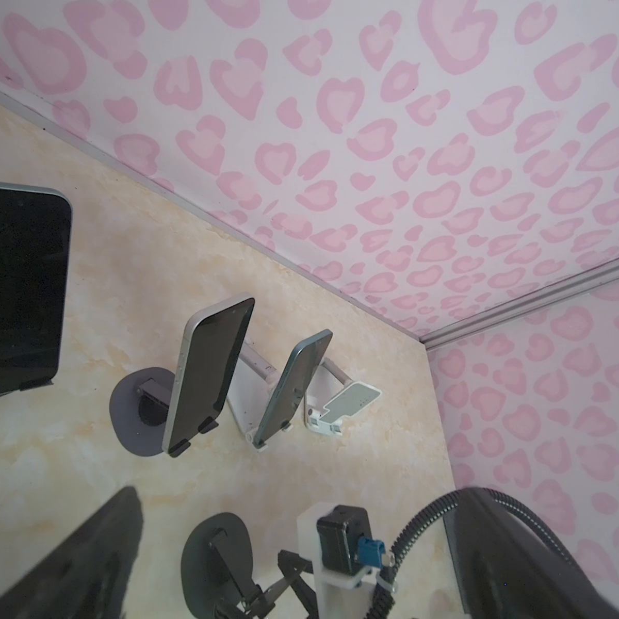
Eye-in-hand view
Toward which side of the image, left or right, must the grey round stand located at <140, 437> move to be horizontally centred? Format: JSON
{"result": "right"}
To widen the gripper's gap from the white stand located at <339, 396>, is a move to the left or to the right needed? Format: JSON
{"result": "left"}
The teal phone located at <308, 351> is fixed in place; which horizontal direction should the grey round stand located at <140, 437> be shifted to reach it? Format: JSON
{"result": "right"}
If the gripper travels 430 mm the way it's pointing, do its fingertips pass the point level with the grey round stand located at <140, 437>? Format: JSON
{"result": true}
